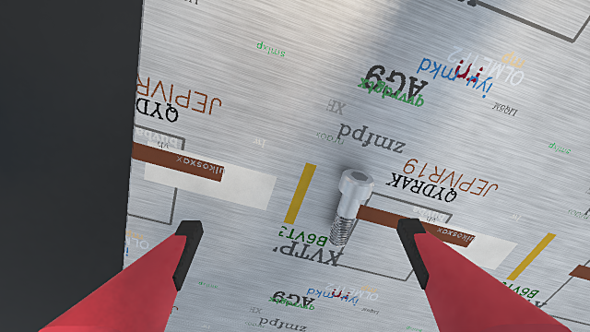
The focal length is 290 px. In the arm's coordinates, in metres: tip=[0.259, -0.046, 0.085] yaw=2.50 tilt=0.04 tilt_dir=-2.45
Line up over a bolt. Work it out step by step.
Bolt: pixel (349, 204)
Spot straight below the gripper: (297, 134)
Gap right in the picture ~ 0.039 m
Gap up in the picture ~ -0.049 m
Picture right, in the arm's axes = (cos(yaw), sin(yaw)) = (cos(2.50), sin(2.50)) = (-0.801, 0.598)
Picture up, in the arm's axes = (-sin(yaw), cos(yaw)) = (-0.598, -0.801)
Move = gap right * picture right + gap up * picture up = 0.039 * (-0.801, 0.598) + (-0.049) * (-0.598, -0.801) = (-0.002, 0.063) m
New position = tip + move = (0.259, -0.046) + (-0.002, 0.063) = (0.257, 0.017) m
Distance to move = sqrt((-0.002)**2 + 0.063**2) = 0.063 m
Already lined up (within 0.02 m)? 0.063 >= 0.02, so no
